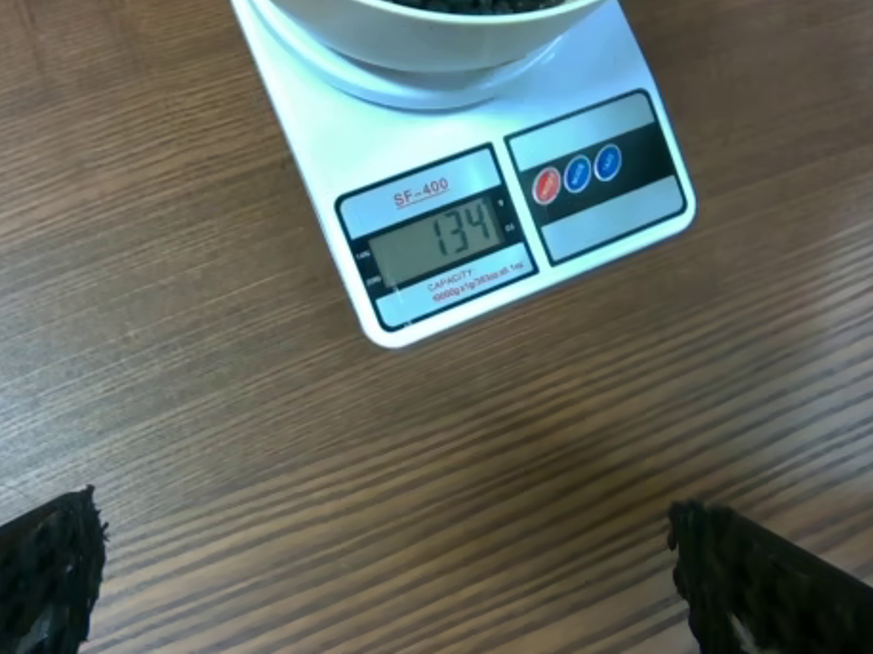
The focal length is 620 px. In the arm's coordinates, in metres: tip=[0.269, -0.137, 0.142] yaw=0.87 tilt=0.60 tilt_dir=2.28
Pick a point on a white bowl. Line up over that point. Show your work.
White bowl: pixel (399, 37)
Going straight down, the gripper lands at: (358, 447)
Gap right in the picture ≈ 0.005 m
Gap up in the picture ≈ 0.121 m
Picture right, in the arm's axes = (cos(yaw), sin(yaw)) = (cos(0.87), sin(0.87)) = (0.645, 0.764)
Picture up, in the arm's axes = (-sin(yaw), cos(yaw)) = (-0.764, 0.645)
Move = gap right * picture right + gap up * picture up = 0.005 * (0.645, 0.764) + 0.121 * (-0.764, 0.645) = (-0.089, 0.082) m
New position = tip + move = (0.269, -0.137) + (-0.089, 0.082) = (0.180, -0.055) m
Length of the move = sqrt((-0.089)^2 + 0.082^2) = 0.121 m
Lined up to begin with (within 0.02 m)? 0.121 >= 0.02, so no
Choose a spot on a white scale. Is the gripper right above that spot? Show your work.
White scale: pixel (498, 178)
Going straight down, the gripper lands at: (358, 447)
Gap right in the picture ≈ 0.052 m
Gap up in the picture ≈ 0.107 m
Picture right, in the arm's axes = (cos(yaw), sin(yaw)) = (cos(0.87), sin(0.87)) = (0.645, 0.764)
Picture up, in the arm's axes = (-sin(yaw), cos(yaw)) = (-0.764, 0.645)
Move = gap right * picture right + gap up * picture up = 0.052 * (0.645, 0.764) + 0.107 * (-0.764, 0.645) = (-0.048, 0.109) m
New position = tip + move = (0.269, -0.137) + (-0.048, 0.109) = (0.221, -0.028) m
Length of the move = sqrt((-0.048)^2 + 0.109^2) = 0.119 m
Lined up (within 0.02 m)? 0.119 >= 0.02, so no
